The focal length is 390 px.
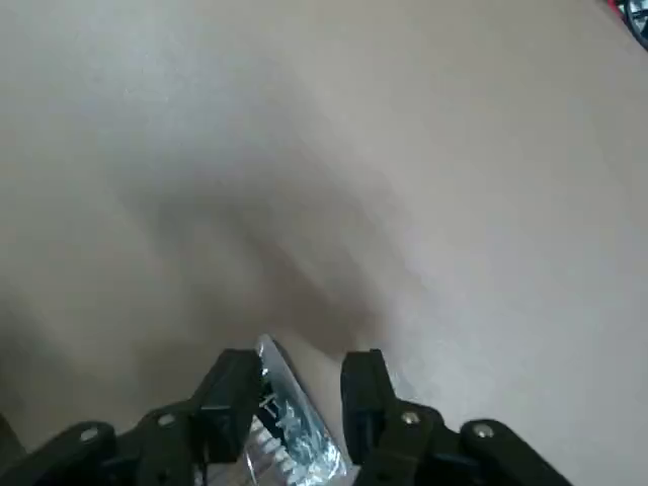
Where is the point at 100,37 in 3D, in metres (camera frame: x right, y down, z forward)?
(-0.114, -0.105, 0.195)

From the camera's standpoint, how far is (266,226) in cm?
19.3

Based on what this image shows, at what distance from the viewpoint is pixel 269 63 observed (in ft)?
0.64

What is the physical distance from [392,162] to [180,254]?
0.11 metres

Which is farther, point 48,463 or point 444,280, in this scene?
point 444,280

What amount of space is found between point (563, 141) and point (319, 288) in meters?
0.14

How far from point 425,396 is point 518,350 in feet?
0.17

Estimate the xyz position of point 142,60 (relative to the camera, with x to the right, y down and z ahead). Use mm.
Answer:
(-93, -94, 195)

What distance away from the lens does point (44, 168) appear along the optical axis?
7.60 inches

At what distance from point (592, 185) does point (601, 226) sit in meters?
0.02

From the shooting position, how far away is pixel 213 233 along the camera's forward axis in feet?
0.63

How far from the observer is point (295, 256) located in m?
0.19

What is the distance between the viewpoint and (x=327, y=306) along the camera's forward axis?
193 mm

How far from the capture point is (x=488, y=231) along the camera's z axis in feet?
0.64

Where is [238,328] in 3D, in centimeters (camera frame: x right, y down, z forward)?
(-4.3, 4.0, 19.2)

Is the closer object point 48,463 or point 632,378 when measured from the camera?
point 48,463

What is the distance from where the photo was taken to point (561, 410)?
193 mm

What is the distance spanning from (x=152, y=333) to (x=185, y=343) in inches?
0.68

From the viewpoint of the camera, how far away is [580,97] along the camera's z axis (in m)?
0.20

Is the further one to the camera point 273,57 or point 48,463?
point 273,57

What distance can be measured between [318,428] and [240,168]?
13.3 cm
